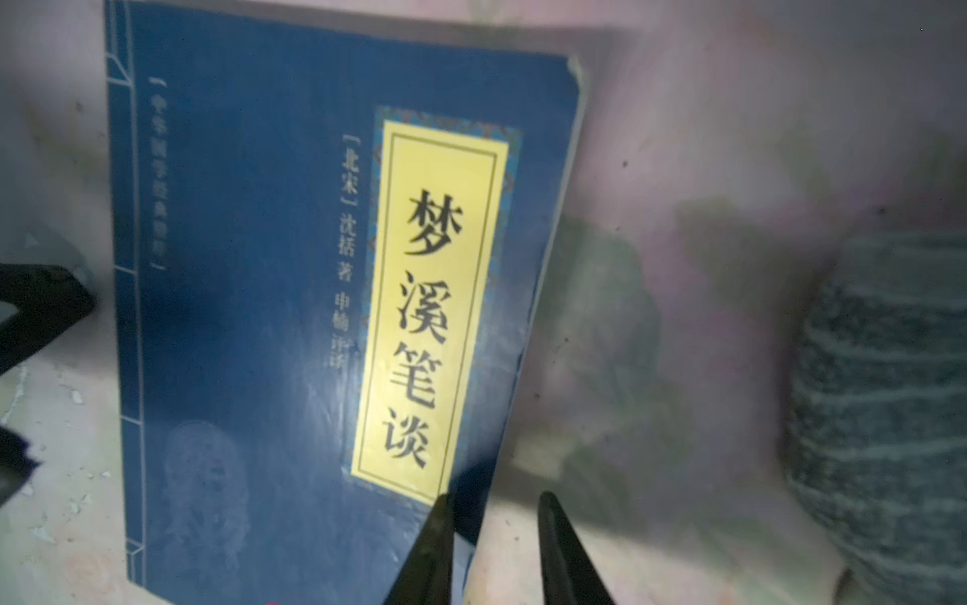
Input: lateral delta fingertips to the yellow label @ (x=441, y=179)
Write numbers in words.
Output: One centimetre left
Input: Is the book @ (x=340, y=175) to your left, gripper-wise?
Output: Yes
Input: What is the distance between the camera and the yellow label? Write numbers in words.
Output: Eight centimetres
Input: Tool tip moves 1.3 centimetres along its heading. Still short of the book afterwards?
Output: Yes
